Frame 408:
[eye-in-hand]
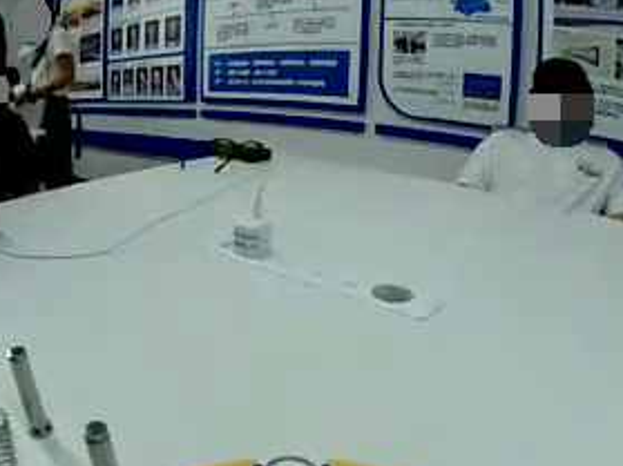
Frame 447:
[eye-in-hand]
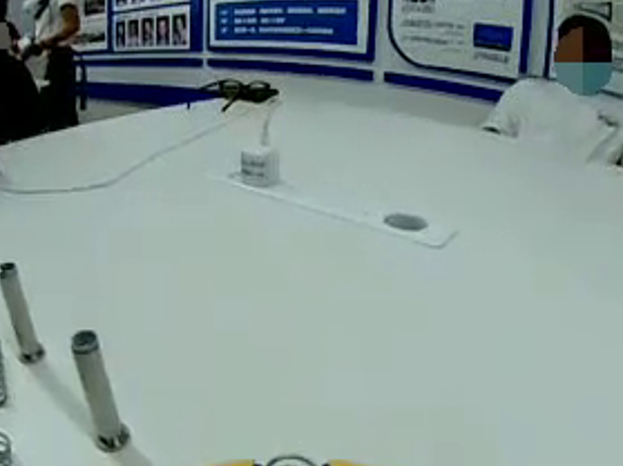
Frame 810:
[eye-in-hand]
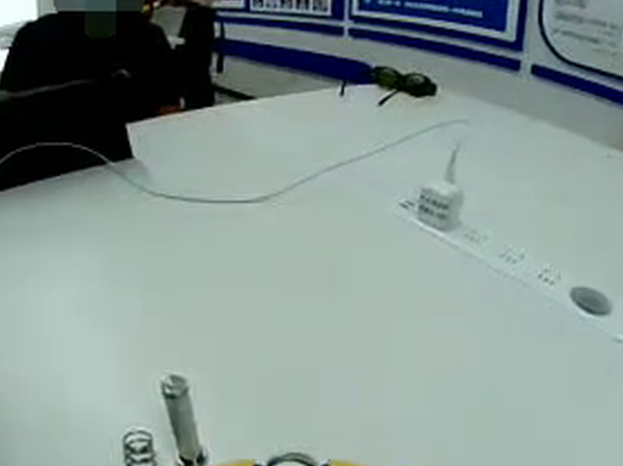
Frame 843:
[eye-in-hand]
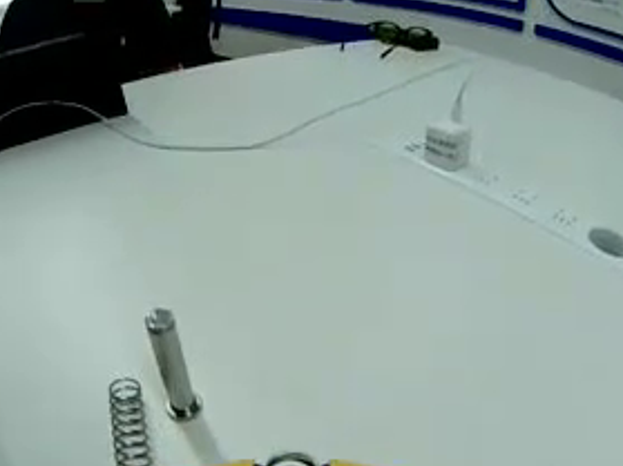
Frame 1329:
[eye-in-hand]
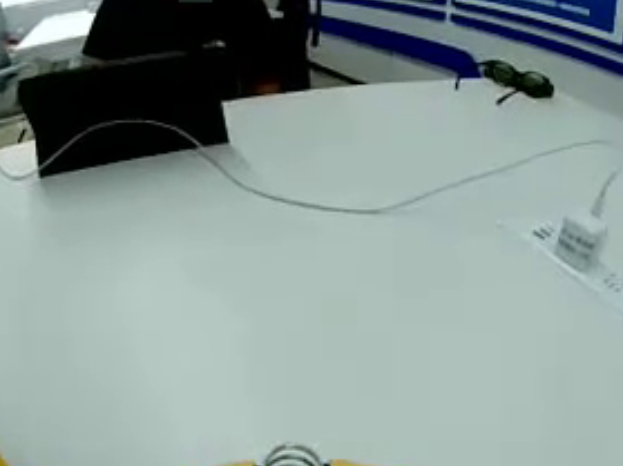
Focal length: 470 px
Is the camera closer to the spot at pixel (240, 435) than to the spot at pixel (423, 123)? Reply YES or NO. YES
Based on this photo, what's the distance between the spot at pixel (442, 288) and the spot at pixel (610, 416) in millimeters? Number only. 147
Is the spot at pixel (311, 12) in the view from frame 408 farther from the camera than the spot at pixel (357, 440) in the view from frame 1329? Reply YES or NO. YES
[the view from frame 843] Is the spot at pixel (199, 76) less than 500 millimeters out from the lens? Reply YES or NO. NO
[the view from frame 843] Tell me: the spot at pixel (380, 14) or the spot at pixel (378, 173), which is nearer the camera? spot at pixel (378, 173)
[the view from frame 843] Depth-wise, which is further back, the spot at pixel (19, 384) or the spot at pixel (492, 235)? spot at pixel (492, 235)
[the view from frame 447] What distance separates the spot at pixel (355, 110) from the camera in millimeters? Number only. 1025
